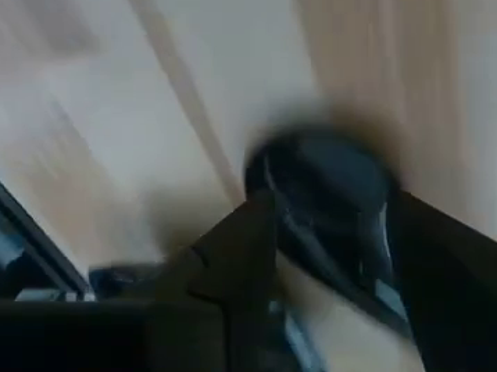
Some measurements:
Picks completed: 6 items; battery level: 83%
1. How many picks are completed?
6 items
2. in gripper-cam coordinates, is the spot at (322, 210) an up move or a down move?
down
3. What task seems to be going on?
The gripper seems to be reaching for or holding a dark, shiny object over a wooden surface.
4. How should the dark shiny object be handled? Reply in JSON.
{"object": "dark shiny object", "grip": "gentle, by the edges", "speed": "slow", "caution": "avoid scratching the glossy surface"}
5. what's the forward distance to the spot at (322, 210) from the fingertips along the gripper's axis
18 millimeters
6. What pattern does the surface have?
It has light and tan bands running diagonally, like wood planks.
